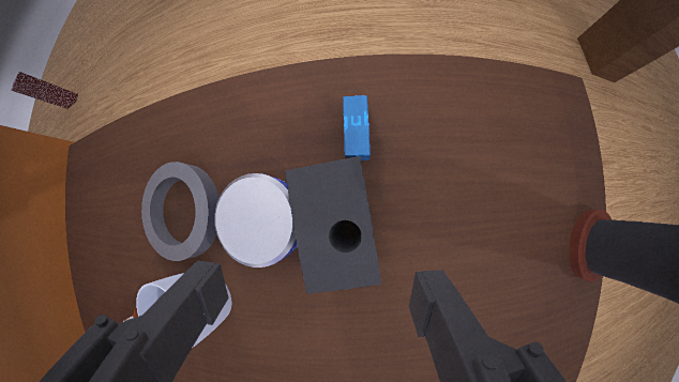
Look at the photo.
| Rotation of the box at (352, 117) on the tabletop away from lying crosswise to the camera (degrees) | 89 |
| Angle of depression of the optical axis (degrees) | 83 |
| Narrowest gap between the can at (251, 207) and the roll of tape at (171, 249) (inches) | 0.5 |
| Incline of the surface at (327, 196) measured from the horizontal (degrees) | 0 |
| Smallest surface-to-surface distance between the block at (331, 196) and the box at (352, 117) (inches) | 0.5 |
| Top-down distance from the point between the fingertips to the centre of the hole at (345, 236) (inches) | 0.6 |
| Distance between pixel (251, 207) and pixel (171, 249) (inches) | 4.8 |
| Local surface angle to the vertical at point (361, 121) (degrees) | 90 |
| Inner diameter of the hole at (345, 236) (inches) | 0.8 |
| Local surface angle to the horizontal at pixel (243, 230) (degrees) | 0 |
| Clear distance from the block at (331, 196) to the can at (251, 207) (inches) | 0.3 |
